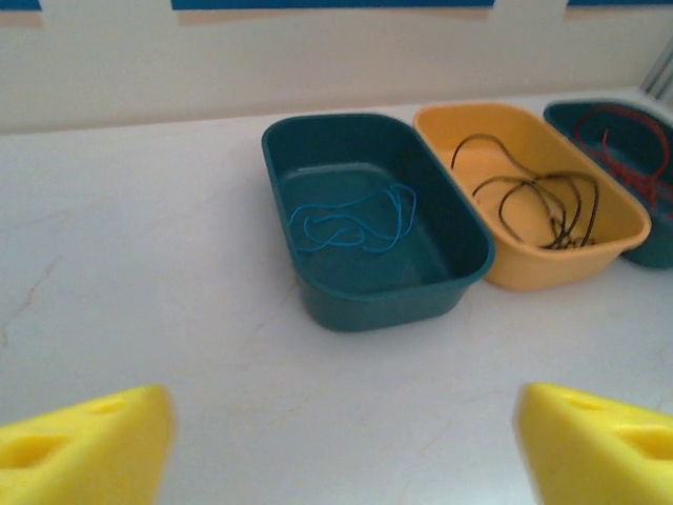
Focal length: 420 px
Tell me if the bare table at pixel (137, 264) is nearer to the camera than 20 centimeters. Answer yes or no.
no
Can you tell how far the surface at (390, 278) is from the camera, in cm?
37.6 centimeters
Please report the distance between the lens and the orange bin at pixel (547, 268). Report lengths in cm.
34.4 centimeters
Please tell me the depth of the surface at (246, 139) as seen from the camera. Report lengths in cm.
51.0 centimeters
